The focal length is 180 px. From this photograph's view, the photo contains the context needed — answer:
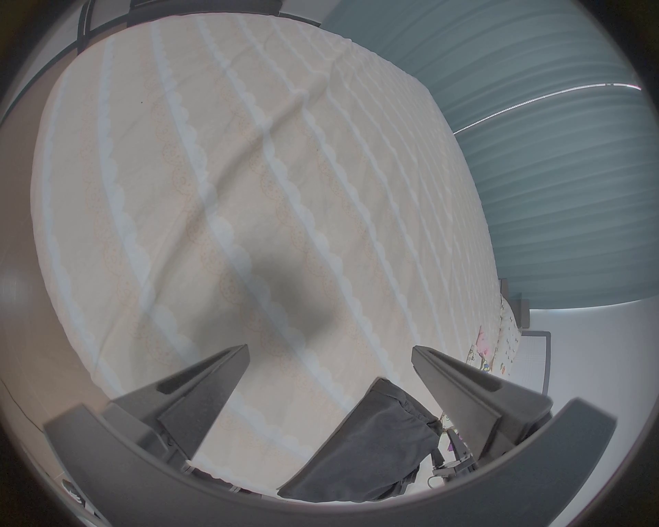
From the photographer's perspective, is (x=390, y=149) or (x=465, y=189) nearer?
(x=390, y=149)

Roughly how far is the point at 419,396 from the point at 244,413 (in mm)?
318

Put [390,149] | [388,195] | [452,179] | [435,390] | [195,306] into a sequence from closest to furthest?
[435,390] → [195,306] → [388,195] → [390,149] → [452,179]

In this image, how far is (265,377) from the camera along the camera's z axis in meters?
0.134

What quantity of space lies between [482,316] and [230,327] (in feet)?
2.850

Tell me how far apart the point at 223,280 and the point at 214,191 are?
0.072 metres

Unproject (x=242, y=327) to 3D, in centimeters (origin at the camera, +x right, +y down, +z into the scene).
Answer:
(-6.8, 5.2, 13.0)

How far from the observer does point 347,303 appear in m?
0.191

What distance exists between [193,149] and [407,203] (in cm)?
30.4

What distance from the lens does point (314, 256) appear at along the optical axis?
17.4 cm

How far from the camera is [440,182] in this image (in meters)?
0.402

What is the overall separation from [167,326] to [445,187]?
0.601 meters

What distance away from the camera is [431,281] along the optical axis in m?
0.308

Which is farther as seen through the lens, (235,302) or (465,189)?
(465,189)

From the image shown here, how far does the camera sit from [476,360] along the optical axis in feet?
1.416

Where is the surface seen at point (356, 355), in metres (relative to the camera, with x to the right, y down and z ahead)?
(0.033, 0.107, 0.192)

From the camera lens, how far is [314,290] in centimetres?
17.1

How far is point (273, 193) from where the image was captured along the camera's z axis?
15.6cm

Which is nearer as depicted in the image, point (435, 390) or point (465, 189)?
point (435, 390)

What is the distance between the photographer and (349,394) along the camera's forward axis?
0.596 ft

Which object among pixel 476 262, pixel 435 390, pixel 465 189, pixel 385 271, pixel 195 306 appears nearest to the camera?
pixel 435 390

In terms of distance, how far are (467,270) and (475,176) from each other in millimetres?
1104

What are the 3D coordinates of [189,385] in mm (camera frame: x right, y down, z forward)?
(-50, 44, 46)
